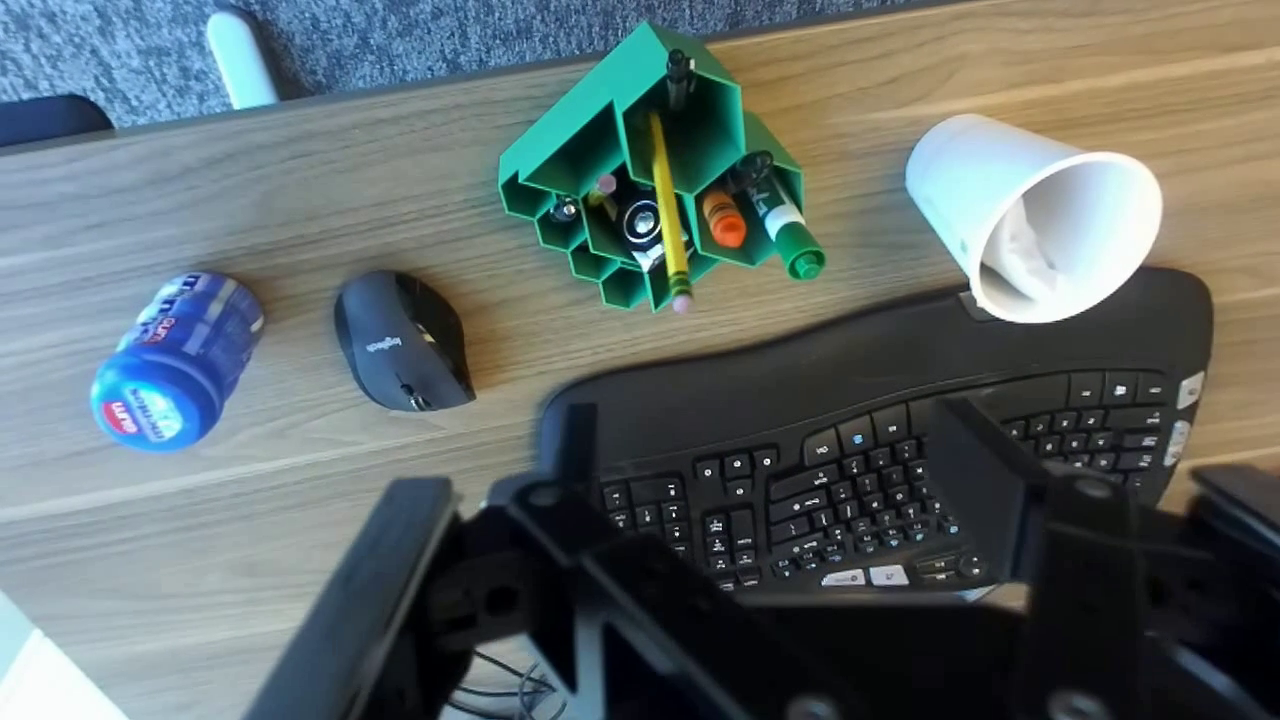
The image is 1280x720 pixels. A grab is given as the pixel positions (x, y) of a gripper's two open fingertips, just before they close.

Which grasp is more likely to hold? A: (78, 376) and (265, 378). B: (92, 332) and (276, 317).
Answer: A

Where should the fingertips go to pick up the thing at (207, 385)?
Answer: [[92, 337], [246, 410]]

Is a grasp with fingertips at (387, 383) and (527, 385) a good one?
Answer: No

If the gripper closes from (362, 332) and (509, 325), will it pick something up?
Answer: No

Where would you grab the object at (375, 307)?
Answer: [[332, 350], [475, 326]]

